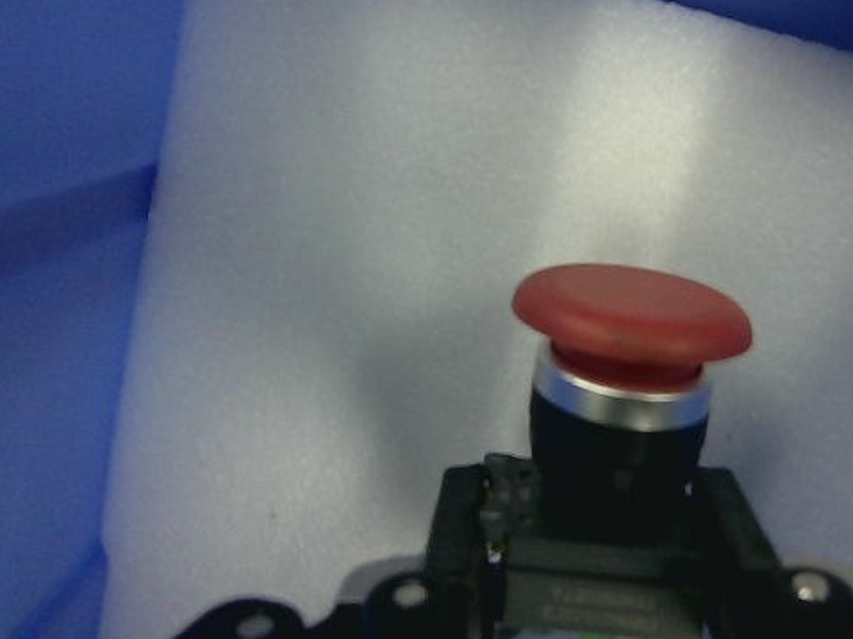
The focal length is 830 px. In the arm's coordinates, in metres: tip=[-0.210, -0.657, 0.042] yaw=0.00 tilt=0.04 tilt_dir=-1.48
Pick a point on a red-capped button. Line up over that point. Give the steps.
Red-capped button: pixel (639, 327)
Spot straight below the gripper: (589, 524)
Offset right in the picture ≈ 0.005 m
Offset up in the picture ≈ 0.047 m
Picture right, in the arm's axes = (cos(yaw), sin(yaw)) = (cos(0.00), sin(0.00)) = (1.000, 0.000)
Picture up, in the arm's axes = (-sin(yaw), cos(yaw)) = (0.000, 1.000)
Move = offset right · picture right + offset up · picture up = 0.005 · (1.000, 0.000) + 0.047 · (0.000, 1.000) = (0.005, 0.047) m
Goal = tip + move = (-0.210, -0.657) + (0.005, 0.047) = (-0.205, -0.610) m
Distance to move = √(0.005² + 0.047²) = 0.047 m
Lined up before the move (within 0.02 m)? 0.047 ≥ 0.02, so no
